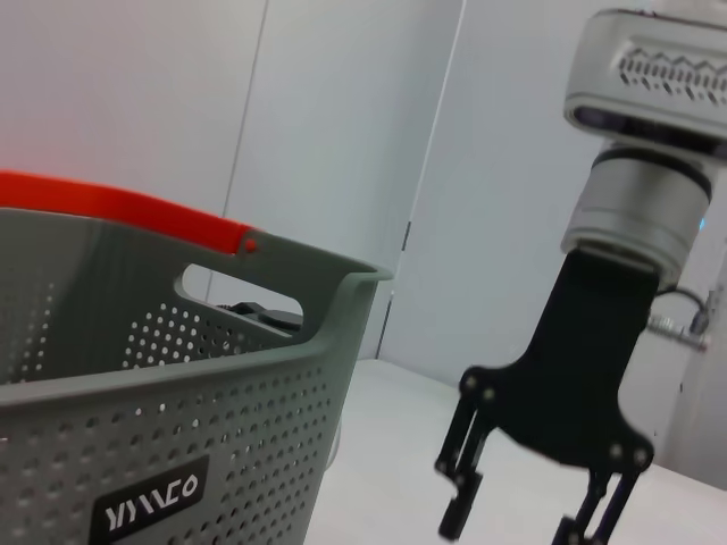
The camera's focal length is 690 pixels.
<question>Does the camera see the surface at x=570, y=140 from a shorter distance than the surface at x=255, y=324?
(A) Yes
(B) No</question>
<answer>B</answer>
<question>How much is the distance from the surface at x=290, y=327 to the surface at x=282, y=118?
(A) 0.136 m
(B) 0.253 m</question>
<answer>B</answer>
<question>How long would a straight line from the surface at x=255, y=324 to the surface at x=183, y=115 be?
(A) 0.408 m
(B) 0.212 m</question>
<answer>B</answer>
